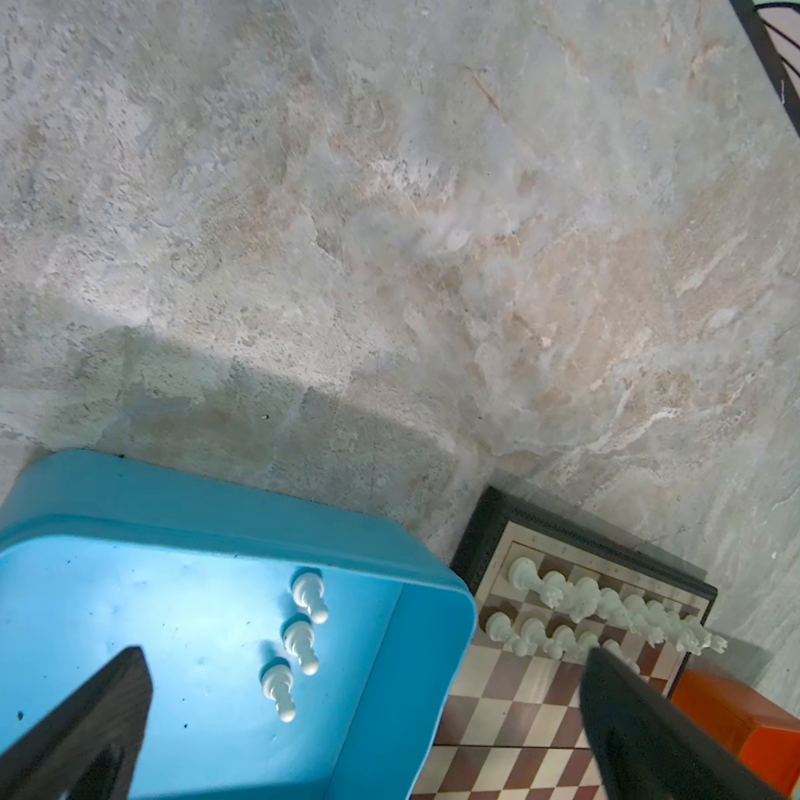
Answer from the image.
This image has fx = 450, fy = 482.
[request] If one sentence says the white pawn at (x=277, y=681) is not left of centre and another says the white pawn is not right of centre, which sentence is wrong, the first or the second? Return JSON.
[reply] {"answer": "the first"}
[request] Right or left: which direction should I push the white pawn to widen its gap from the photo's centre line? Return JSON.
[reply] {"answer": "left"}
